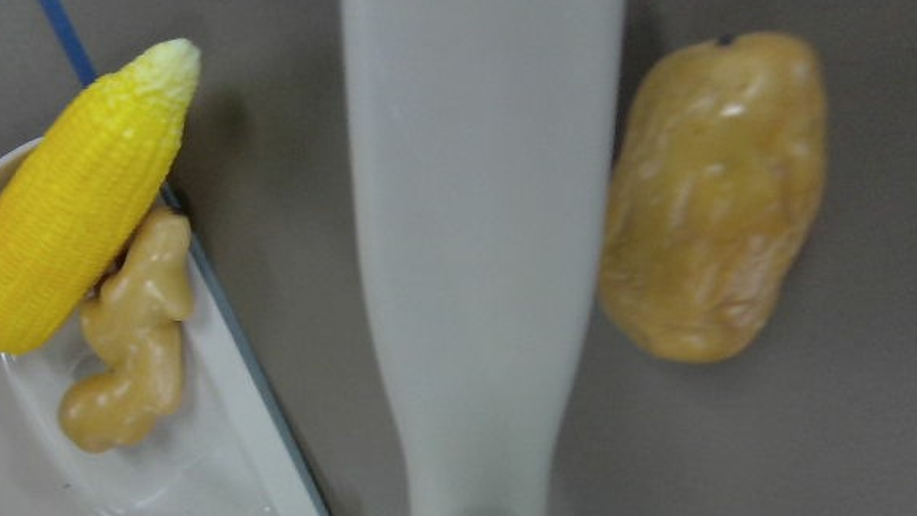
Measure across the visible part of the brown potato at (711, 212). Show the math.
True span ≈ 9.0 cm
Edges: (682, 360), (748, 33)
Span in the image = √((748 - 682)² + (360 - 33)²) = 334 px
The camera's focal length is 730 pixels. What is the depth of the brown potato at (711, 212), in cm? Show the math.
Distance = focal length × true span / span in the image = 730 × 9.0 / 334 = 19.7 cm
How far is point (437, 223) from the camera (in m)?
0.115
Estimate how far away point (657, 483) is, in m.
0.286
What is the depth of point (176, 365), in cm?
34.2
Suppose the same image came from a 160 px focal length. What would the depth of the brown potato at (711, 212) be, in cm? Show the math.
Distance = focal length × true span / span in the image = 160 × 9.0 / 334 = 4.3 cm
